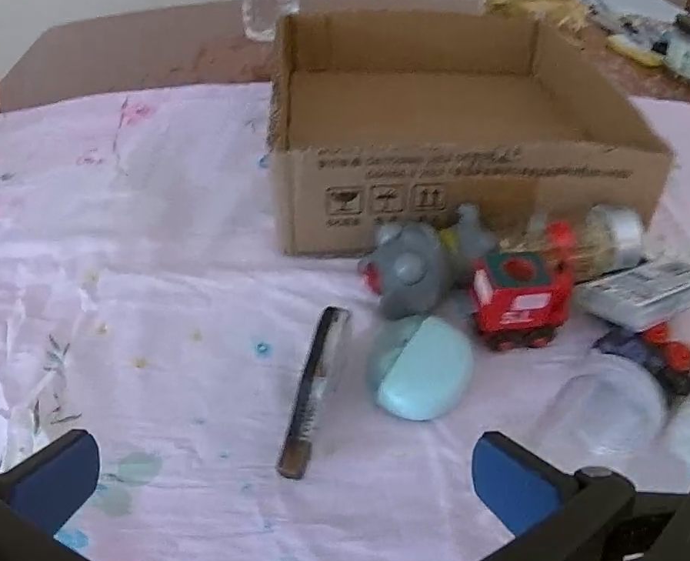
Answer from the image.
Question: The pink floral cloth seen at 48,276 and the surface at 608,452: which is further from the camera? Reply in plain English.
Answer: I think the pink floral cloth seen at 48,276.

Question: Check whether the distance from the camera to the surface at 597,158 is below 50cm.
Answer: yes

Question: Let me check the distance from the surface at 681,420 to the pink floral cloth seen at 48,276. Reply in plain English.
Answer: Just about 37.2cm.

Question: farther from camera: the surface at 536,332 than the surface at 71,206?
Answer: no

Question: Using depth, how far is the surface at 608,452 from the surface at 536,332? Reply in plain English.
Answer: About 7.7cm apart.

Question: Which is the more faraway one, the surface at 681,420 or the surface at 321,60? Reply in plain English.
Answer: The surface at 321,60 lies farther out.

